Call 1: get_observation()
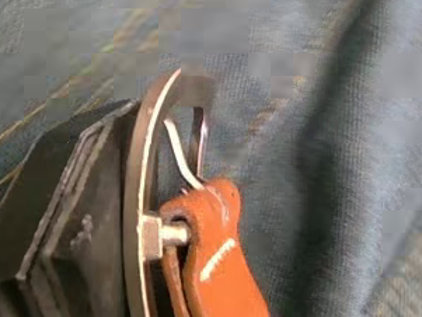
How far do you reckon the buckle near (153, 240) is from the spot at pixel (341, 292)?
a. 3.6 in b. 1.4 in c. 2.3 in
c
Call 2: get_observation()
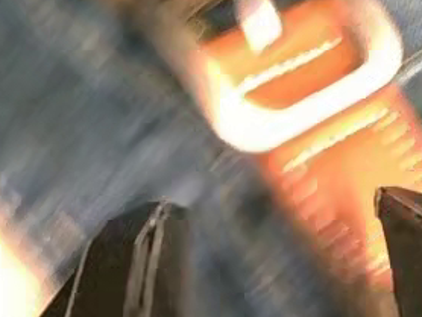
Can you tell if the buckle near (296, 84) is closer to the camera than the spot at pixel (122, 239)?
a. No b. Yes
a
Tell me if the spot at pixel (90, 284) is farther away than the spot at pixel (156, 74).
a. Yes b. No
b
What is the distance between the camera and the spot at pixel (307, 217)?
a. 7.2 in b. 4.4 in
b
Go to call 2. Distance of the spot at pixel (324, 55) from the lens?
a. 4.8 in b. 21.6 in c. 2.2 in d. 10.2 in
a
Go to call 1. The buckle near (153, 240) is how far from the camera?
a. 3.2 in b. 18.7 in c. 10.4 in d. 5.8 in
a
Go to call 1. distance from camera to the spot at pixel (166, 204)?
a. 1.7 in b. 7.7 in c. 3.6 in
c
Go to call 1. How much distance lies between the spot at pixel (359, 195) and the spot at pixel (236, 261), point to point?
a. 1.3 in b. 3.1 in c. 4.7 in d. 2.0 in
d
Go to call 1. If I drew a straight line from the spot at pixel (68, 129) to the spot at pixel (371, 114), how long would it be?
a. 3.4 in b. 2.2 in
a
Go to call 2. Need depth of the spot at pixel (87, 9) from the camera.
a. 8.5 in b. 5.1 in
b
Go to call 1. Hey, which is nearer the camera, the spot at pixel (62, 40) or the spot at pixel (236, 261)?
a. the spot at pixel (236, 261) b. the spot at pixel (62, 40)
a
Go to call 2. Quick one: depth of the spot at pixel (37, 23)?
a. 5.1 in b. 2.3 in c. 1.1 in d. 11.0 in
a
